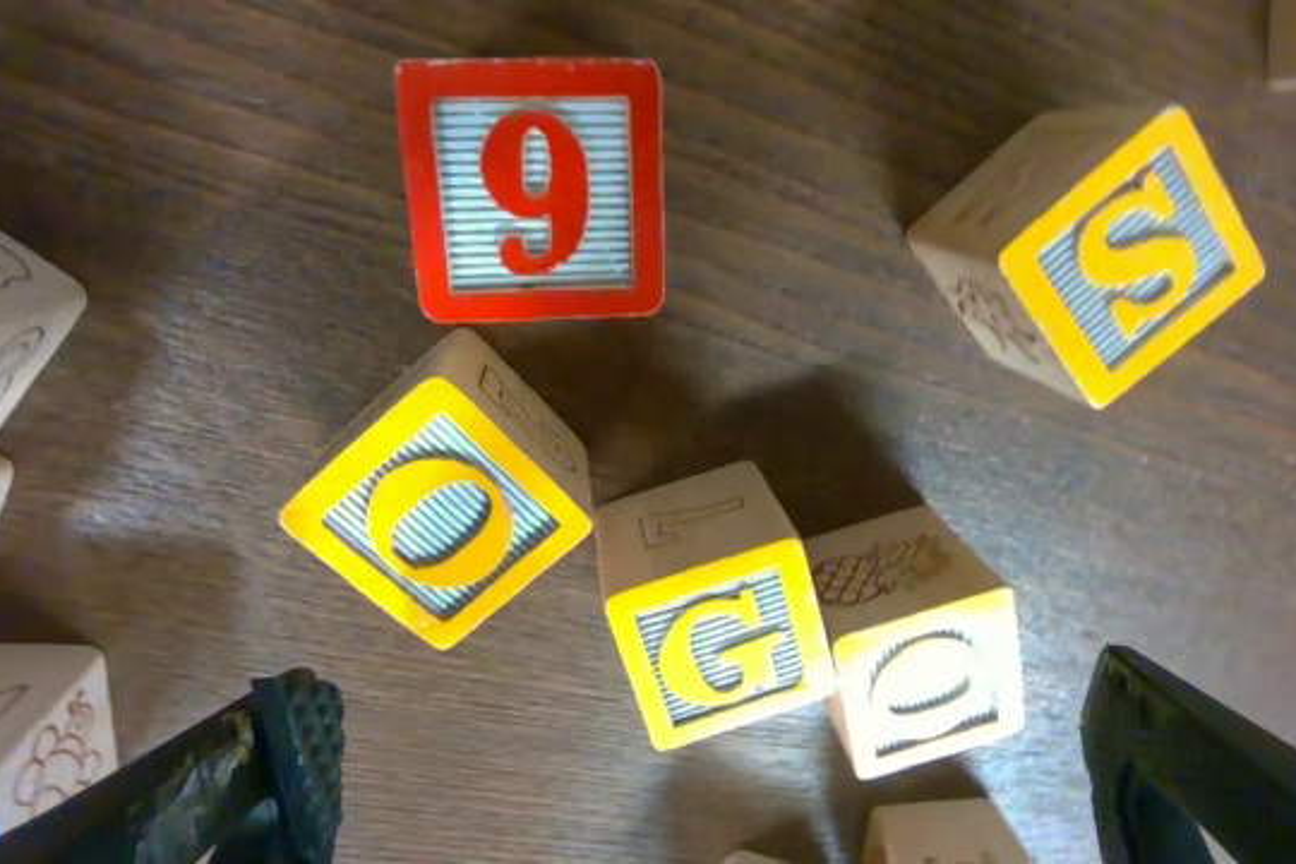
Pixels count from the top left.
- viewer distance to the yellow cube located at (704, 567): 11.3 centimetres
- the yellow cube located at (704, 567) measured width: 3.0 centimetres
